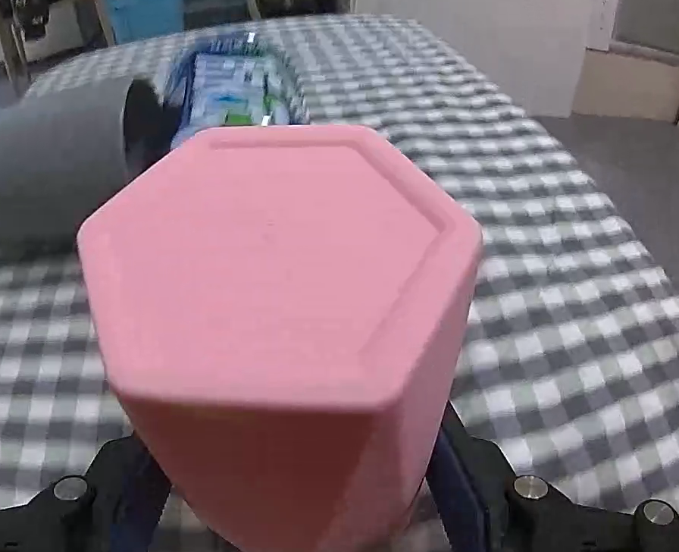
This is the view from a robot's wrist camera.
Depth comparison of the point at 518,126 and the point at 177,112: the farther is the point at 518,126.
The segment joining the point at 610,269 and the point at 177,112 has a length of 0.200 m.
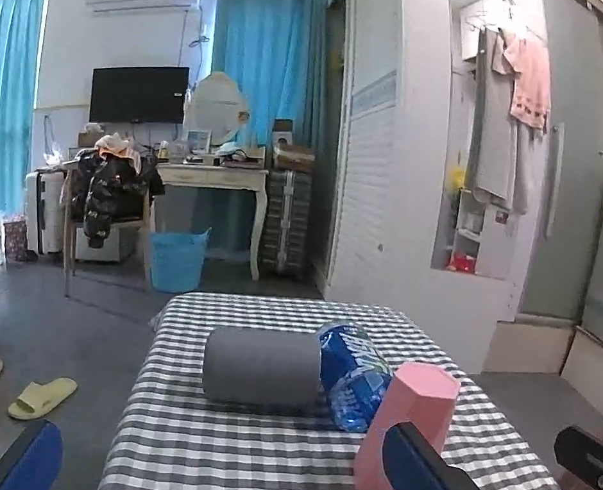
Depth comparison of the point at 335,253 and the point at 506,245: the farther is the point at 335,253.
The segment joining the point at 446,45 and the point at 237,344 has a length of 1.454 m.
